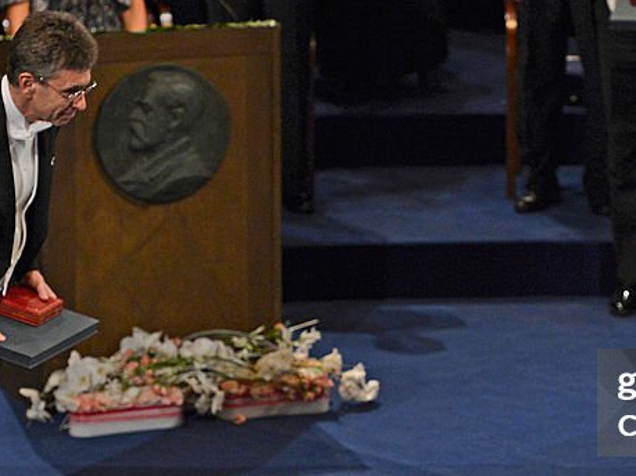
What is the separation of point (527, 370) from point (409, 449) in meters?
1.72

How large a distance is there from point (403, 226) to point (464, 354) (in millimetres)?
1834

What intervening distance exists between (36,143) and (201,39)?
14.0 ft

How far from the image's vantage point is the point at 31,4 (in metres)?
15.4

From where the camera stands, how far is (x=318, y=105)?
19.6 m

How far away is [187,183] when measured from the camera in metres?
14.2

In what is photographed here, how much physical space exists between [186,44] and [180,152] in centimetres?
35

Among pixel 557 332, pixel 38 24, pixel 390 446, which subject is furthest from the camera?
pixel 557 332

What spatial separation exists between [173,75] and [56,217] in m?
0.59

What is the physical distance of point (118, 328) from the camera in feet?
47.0

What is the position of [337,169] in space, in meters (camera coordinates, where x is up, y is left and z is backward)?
(0.30, -0.08, -19.30)

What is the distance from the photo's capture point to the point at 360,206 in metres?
18.1

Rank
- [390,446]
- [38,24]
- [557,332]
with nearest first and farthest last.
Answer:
[38,24]
[390,446]
[557,332]

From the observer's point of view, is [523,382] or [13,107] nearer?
[13,107]

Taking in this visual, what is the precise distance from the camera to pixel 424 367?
1542 cm

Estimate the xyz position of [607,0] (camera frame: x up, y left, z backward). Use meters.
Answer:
(0.86, -1.04, -15.91)

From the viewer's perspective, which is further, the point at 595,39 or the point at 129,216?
the point at 595,39

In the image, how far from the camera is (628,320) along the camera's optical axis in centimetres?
1636

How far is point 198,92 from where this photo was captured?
1414 centimetres

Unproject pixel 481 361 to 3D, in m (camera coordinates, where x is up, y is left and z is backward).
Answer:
(-0.44, -0.57, -15.54)

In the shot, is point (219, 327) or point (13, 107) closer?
point (13, 107)

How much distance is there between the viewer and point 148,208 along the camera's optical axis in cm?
1417

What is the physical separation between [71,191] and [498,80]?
6.77 metres
